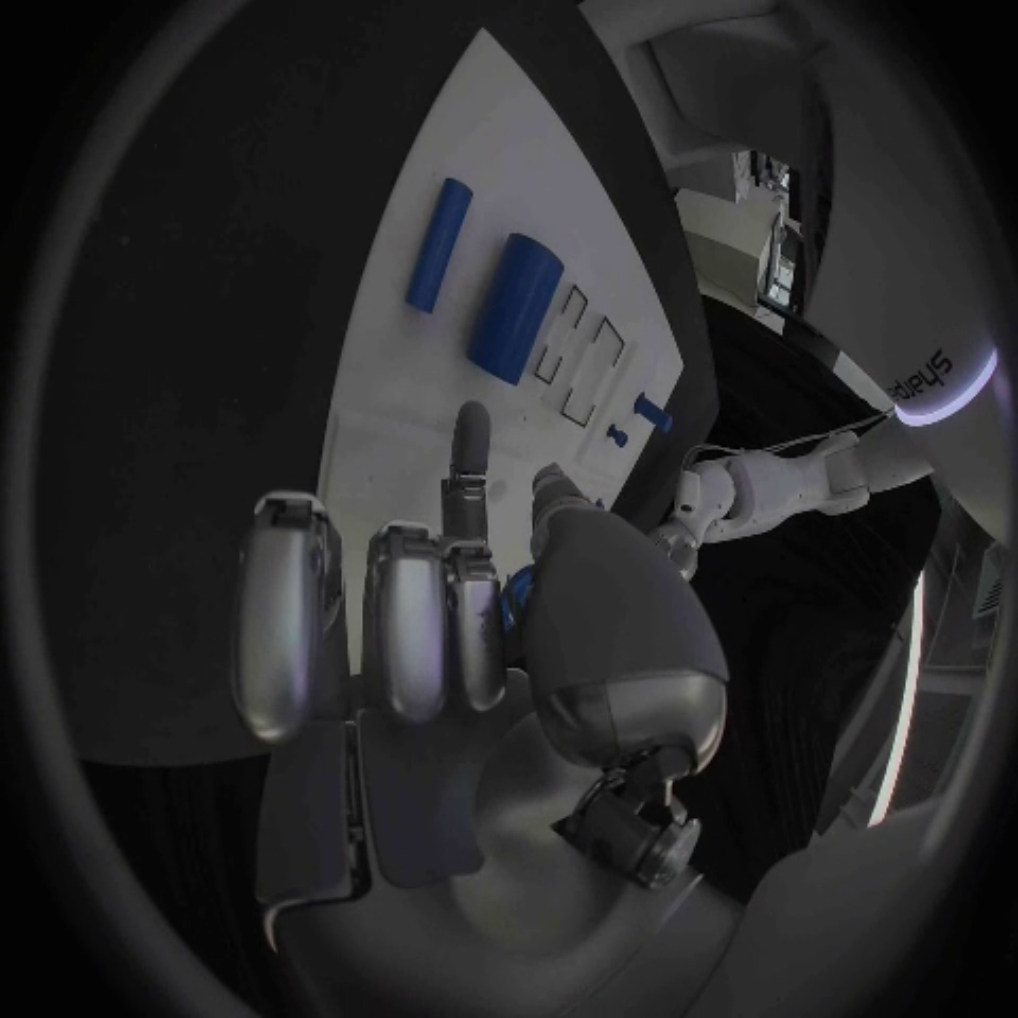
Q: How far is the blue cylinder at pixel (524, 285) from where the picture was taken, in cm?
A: 12.5
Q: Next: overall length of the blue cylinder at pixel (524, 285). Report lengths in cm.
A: 5.8
